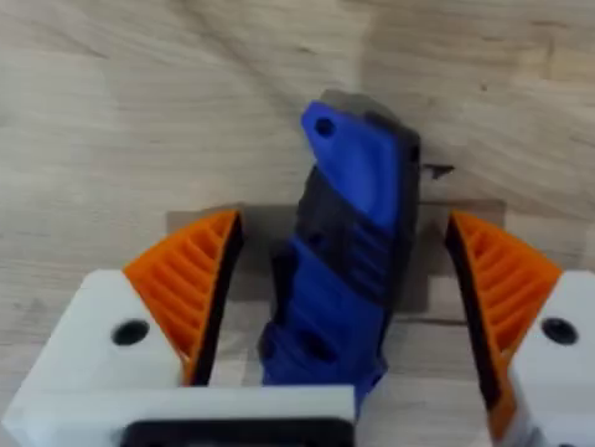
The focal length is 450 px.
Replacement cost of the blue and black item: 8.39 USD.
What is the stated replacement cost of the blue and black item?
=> The stated replacement cost is 8.39 USD.
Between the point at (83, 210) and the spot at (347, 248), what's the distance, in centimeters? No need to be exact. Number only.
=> 12
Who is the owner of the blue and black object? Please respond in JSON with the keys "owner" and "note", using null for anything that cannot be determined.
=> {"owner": null, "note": "The owner of the object cannot be determined from the photo."}
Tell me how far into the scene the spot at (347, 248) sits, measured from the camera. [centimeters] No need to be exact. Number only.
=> 17
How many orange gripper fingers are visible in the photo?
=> Two orange fingers.
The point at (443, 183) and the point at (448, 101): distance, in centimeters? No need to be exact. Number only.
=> 3
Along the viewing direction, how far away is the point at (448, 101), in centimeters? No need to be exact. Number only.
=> 18
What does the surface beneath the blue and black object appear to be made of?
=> The surface appears to be made of wood.
